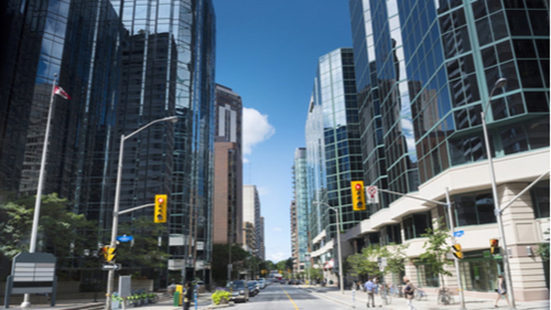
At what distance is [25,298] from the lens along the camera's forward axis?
22.9 m

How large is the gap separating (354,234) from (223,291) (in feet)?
123

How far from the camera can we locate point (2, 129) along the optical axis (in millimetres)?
41406

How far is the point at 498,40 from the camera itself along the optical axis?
27594 mm

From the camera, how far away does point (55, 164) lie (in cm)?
5131

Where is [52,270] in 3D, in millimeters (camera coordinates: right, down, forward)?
(-11509, 5957, 20703)

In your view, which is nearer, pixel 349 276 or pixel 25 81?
pixel 25 81

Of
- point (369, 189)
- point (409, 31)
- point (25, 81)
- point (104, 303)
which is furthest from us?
point (25, 81)

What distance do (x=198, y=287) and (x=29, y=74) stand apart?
3236 cm

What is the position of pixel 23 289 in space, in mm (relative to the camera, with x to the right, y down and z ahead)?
(-12361, 6608, 19703)

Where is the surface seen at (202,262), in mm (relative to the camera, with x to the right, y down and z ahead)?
(-13068, 19107, 71625)

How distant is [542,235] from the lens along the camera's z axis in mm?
25219

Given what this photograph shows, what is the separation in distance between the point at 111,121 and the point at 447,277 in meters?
49.2

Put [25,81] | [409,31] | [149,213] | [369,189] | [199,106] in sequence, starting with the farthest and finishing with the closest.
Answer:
1. [199,106]
2. [149,213]
3. [25,81]
4. [409,31]
5. [369,189]

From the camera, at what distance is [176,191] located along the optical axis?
206ft

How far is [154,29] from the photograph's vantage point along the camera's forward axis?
6456cm

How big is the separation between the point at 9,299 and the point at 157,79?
155 feet

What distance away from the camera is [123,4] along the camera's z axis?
66.1 m

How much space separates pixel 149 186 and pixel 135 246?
58.9 feet

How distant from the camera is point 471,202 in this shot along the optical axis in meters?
29.8

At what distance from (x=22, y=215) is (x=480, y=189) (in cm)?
3439

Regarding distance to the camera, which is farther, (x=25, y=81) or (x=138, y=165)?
(x=138, y=165)

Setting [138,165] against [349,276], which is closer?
[138,165]
